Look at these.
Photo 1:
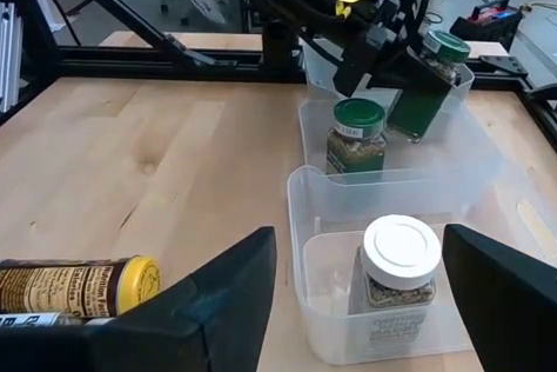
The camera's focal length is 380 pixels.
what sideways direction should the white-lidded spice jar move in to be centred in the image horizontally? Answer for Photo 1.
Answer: left
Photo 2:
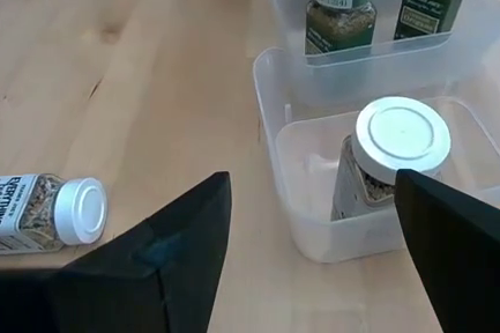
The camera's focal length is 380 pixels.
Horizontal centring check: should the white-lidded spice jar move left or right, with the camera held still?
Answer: right
